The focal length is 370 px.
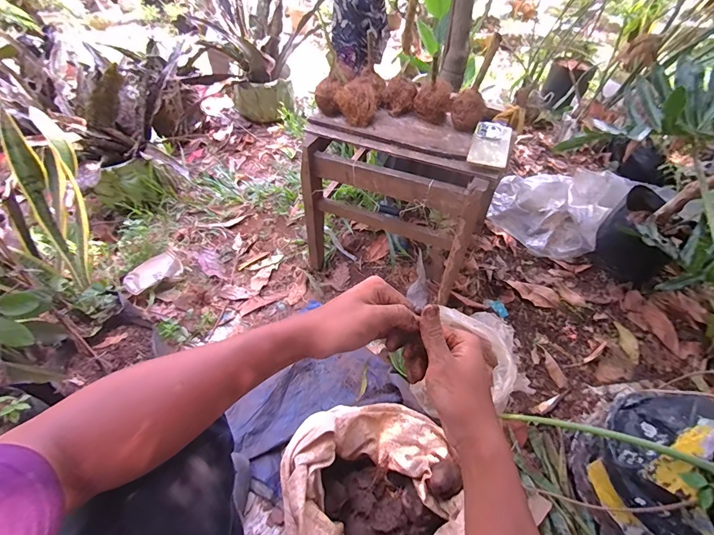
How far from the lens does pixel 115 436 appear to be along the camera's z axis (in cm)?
29.5

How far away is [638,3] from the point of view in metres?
1.622

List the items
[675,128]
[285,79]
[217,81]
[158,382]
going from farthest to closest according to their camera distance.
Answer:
[285,79] > [217,81] > [675,128] > [158,382]

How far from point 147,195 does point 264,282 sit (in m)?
0.582

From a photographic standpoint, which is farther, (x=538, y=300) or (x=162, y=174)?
(x=162, y=174)

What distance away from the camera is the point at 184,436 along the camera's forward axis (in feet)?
1.087

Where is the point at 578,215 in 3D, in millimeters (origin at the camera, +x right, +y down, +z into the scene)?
(725, -171, 1197)

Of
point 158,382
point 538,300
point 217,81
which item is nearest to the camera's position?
point 158,382

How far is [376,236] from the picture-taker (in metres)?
1.249

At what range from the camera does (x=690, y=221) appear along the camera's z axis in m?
1.052

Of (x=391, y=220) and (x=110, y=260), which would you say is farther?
(x=110, y=260)

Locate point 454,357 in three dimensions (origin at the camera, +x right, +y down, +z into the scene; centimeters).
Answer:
(9.3, 8.6, 34.9)

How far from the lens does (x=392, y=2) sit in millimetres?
2086

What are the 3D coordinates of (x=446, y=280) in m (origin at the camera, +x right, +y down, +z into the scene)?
(0.229, 0.034, 0.942)

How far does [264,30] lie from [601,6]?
1.591 meters

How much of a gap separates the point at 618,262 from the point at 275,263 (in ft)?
3.587

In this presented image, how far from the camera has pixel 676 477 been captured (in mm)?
555

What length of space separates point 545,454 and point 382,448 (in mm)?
353

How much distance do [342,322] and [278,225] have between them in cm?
103.1

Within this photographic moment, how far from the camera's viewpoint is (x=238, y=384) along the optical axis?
34.1 centimetres

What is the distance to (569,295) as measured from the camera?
3.581 feet

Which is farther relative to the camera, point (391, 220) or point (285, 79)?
point (285, 79)

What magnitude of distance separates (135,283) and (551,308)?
120.2 centimetres
